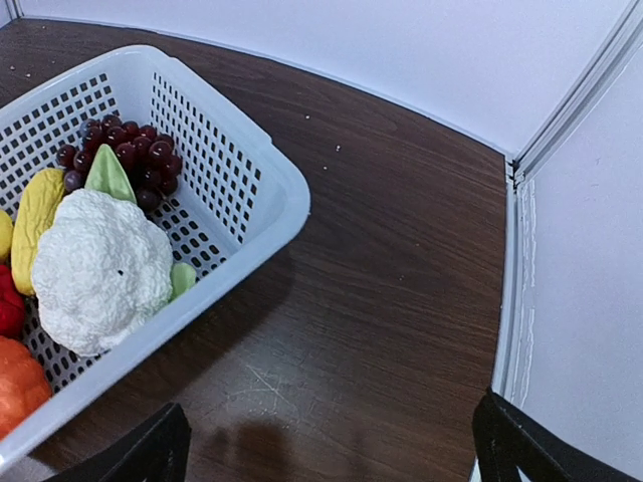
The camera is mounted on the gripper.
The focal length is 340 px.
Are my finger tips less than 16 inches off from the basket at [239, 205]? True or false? true
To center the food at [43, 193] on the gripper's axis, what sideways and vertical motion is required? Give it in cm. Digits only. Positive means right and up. -22.5, 3.9
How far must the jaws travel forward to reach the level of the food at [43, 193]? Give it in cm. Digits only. 13.7
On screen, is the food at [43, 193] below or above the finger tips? above
